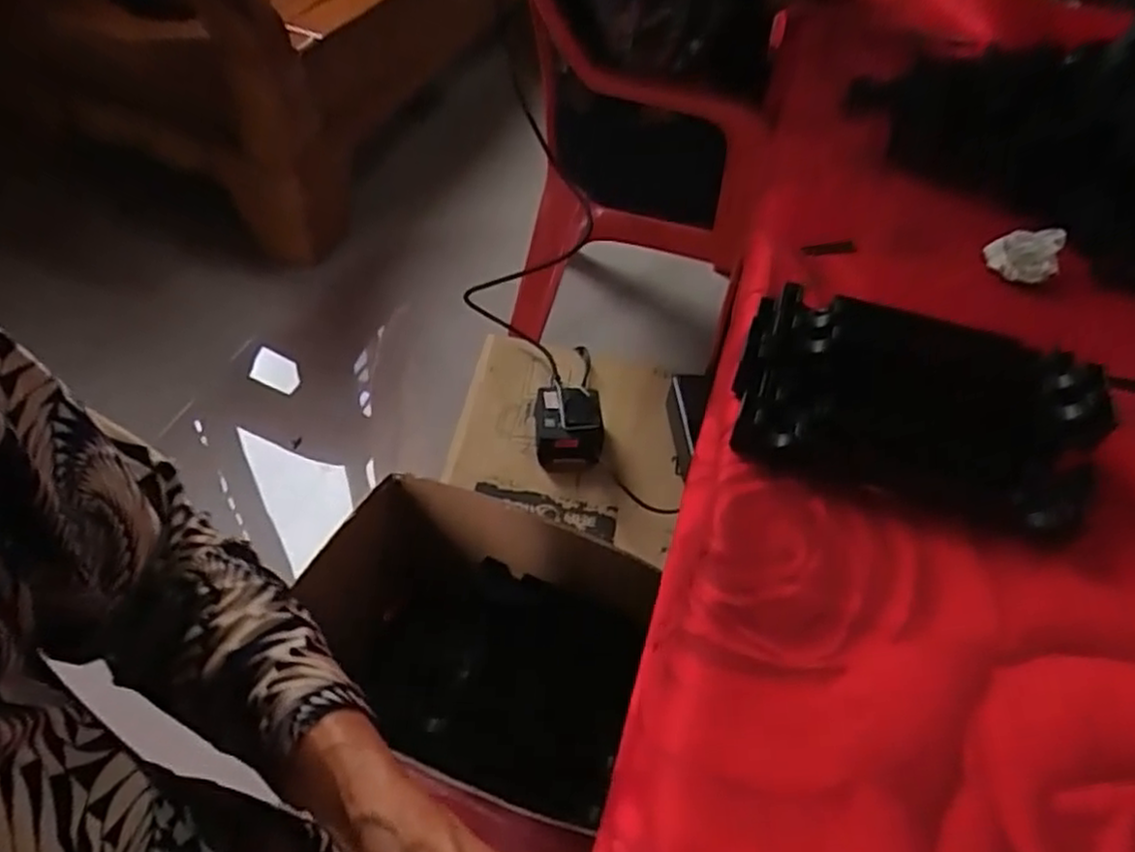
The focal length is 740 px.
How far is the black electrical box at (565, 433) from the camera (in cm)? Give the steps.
Endpoints: (565, 386), (565, 467)
Physical span: about 9.3 cm
Span in pixels = 467 - 386 = 81 px
Distance from the camera = focal length * physical span / span in pixels = 740 * 9.3 / 81 = 85.0 cm
